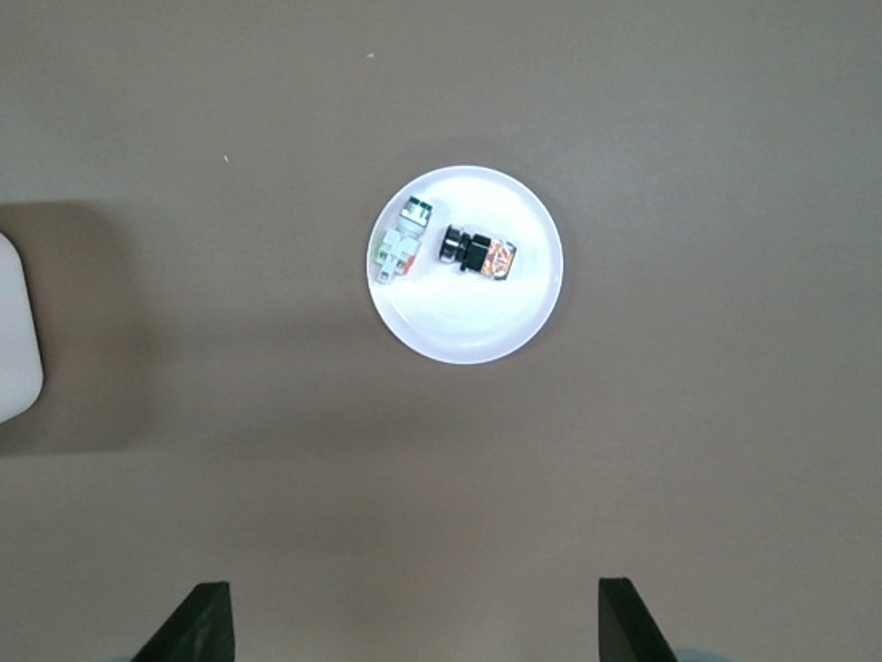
<question>What's the left-right and up-down distance between where the gripper is pointing and the switch near (x=477, y=253)? Tell me briefly.</question>
<answer>Adjust 3.5 centimeters to the right and 11.4 centimeters up.</answer>
